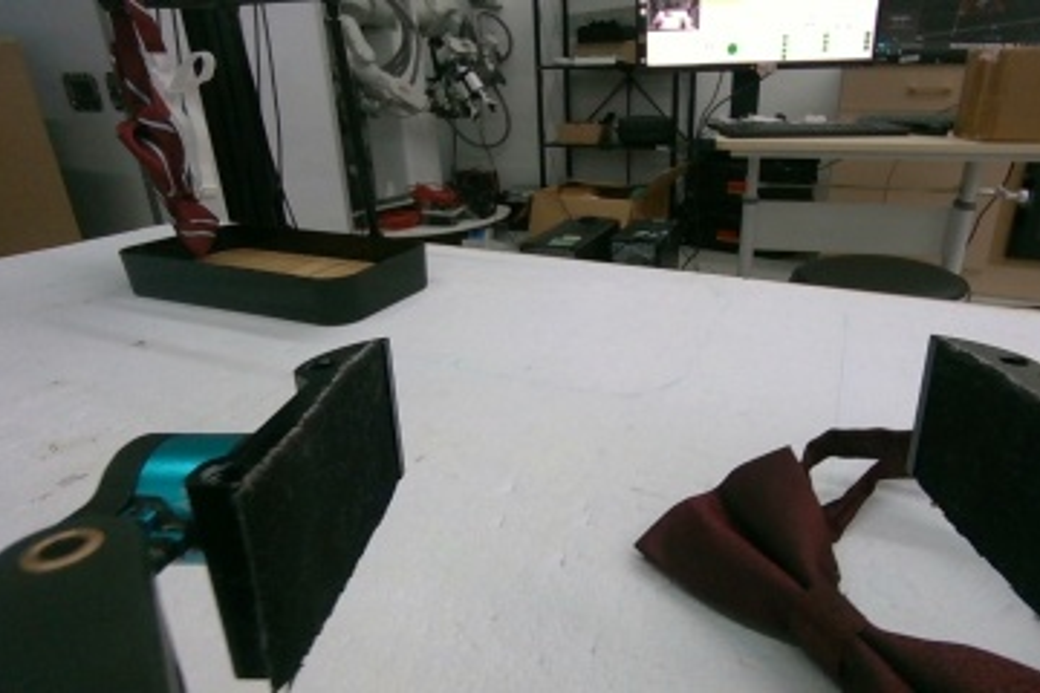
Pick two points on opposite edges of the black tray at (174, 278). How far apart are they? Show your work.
Real span ≈ 20.6 cm
Edge pixels: (121, 260), (423, 287)
Span in pixels = sqrt((423 - 121)^2 + (287 - 260)^2) = 303 px
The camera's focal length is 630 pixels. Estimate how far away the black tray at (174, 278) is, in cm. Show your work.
Depth = focal length * real span / span in pixels = 630 * 20.6 / 303 = 42.8 cm
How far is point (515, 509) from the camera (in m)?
0.216
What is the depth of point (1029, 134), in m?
1.283
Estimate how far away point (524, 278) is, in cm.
46.0
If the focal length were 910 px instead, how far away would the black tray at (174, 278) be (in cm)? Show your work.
Depth = focal length * real span / span in pixels = 910 * 20.6 / 303 = 61.9 cm
